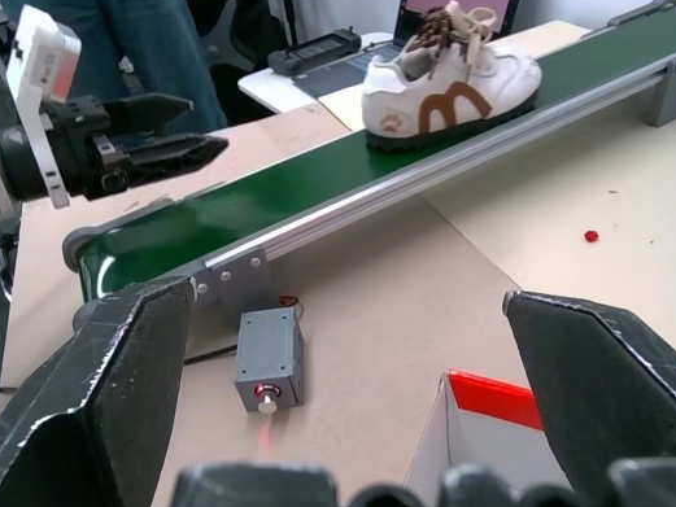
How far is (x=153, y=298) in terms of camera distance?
0.08m

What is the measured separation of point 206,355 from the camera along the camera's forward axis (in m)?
0.36

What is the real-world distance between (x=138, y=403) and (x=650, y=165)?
50.7 cm

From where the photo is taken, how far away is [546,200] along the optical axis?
0.45 meters

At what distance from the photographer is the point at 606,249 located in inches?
15.50

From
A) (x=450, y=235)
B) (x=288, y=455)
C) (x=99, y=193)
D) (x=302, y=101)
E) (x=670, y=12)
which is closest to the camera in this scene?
(x=288, y=455)

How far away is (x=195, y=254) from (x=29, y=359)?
169mm

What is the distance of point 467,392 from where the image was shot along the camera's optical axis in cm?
22.6

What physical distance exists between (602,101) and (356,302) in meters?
0.28

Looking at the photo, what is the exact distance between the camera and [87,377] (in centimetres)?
6.1

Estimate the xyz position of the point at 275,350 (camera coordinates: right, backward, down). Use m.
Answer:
(-0.039, -0.318, 0.061)

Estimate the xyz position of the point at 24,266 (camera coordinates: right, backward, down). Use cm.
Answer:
(-30.1, -47.5, 1.2)

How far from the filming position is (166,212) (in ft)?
1.31

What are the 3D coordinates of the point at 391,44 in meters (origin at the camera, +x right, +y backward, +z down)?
(0.106, -1.059, -0.422)

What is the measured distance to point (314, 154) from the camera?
43.5cm

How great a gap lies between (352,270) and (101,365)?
355mm

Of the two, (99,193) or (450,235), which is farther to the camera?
(450,235)

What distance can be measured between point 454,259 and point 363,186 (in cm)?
9.4

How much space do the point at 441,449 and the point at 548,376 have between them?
157 mm

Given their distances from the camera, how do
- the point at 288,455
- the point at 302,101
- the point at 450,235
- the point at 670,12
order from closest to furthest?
1. the point at 288,455
2. the point at 450,235
3. the point at 670,12
4. the point at 302,101

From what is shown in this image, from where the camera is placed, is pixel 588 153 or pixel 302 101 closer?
pixel 588 153

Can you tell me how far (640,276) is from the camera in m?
0.37

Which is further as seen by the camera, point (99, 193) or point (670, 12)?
point (670, 12)
